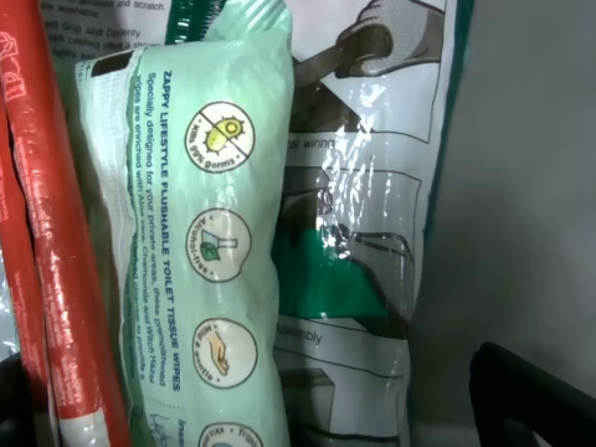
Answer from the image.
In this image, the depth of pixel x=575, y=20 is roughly 117 mm.
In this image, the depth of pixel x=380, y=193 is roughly 99 mm.
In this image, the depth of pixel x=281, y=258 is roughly 101 mm.
